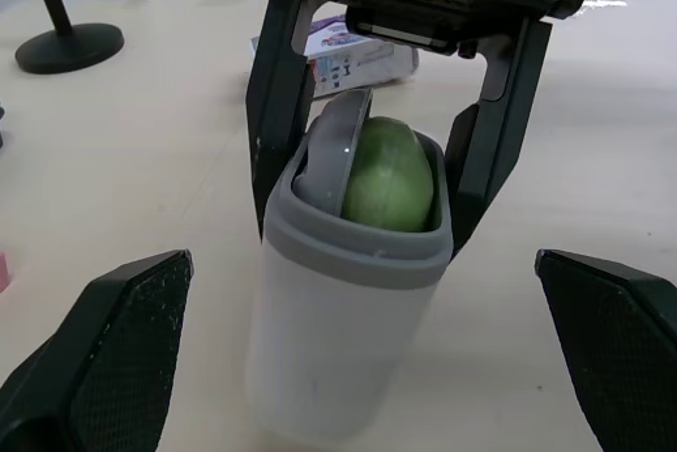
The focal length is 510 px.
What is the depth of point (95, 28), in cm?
52.8
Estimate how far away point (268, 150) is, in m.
0.13
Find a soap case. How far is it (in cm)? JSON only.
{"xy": [345, 319], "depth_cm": 11.2}
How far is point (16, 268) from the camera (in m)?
0.27
